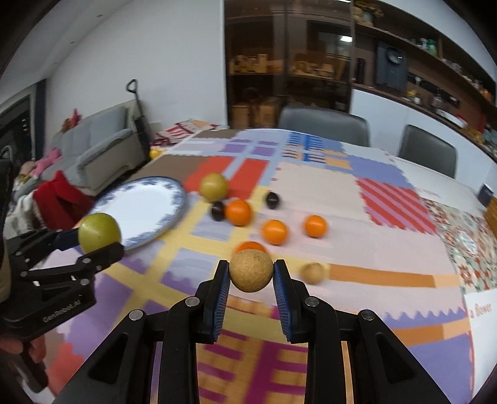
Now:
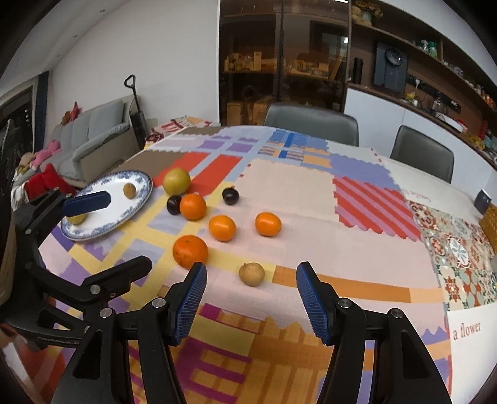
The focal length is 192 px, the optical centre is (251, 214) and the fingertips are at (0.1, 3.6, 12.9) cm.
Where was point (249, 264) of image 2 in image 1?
[312, 265]
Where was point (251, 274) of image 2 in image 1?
[316, 273]
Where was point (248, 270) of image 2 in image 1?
[313, 270]
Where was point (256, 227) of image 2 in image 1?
[305, 229]
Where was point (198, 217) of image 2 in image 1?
[245, 223]
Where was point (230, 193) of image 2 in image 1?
[273, 197]
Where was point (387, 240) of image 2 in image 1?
[411, 235]
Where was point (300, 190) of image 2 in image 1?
[331, 192]
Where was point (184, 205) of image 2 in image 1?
[232, 211]
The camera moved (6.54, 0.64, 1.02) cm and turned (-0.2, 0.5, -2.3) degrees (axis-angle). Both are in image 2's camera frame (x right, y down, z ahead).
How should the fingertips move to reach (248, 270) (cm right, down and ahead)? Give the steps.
Same point in image 1: (313, 270)
Lens distortion: small
Without the rotation = (313, 270) rotated by (0.2, -0.5, 2.3) degrees = (309, 272)
Disparity in x = 309 - 248 = 61 px
Pixels from centre = 309 - 251 = 58 px
Depth = (focal length · move right - pixels from centre · move ahead) / disparity = (192 · 6.54 - 58 · 1.02) / 61 = (1255.68 - 59.16) / 61 = 1196.52 / 61 = 19.6 cm
Right of the camera ≈ -0.3 cm
Down from the camera ≈ 6.0 cm
Offset = (right, down, depth) - fingertips = (-0.3, 6.0, 19.6) - (0.1, 3.6, 12.9) = (-0.4, 2.4, 6.7) cm
Would the fingertips close on that exact spot? no
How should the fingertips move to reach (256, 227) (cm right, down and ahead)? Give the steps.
Same point in image 1: (305, 229)
Lens distortion: small
Without the rotation = (305, 229) rotated by (0.2, -0.5, 2.3) degrees = (303, 230)
Disparity in x = 303 - 256 = 47 px
Pixels from centre = 303 - 251 = 52 px
Depth = (focal length · move right - pixels from centre · move ahead) / disparity = (192 · 6.54 - 52 · 1.02) / 47 = (1255.68 - 53.04) / 47 = 1202.64 / 47 = 25.6 cm
Right of the camera = (x - centre x) · depth / focal length = (256 - 251) · 25.6 / 192 = 0.7 cm
Down from the camera = (y - centre y) · depth / focal length = (227 - 214) · 25.6 / 192 = 1.7 cm
Offset = (right, down, depth) - fingertips = (0.7, 1.7, 25.6) - (0.1, 3.6, 12.9) = (0.6, -1.9, 12.7) cm
Would the fingertips close on that exact spot? no
